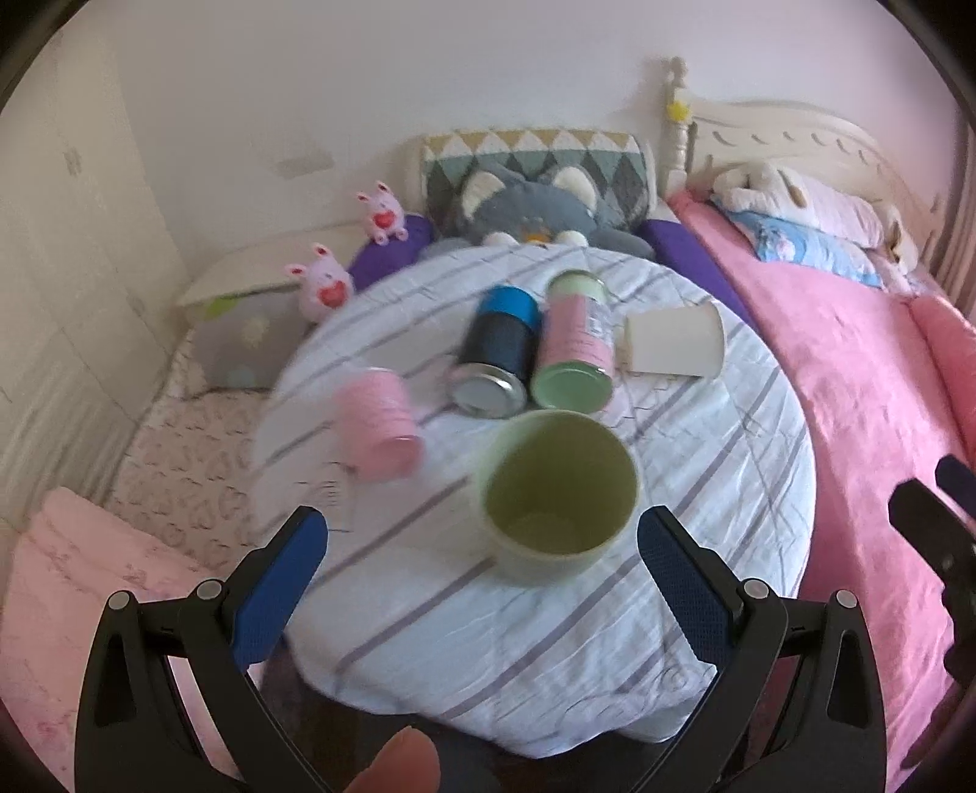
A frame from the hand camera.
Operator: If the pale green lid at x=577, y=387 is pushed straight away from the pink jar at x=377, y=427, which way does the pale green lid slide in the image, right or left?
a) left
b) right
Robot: b) right
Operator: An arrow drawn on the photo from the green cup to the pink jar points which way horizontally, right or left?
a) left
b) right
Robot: a) left
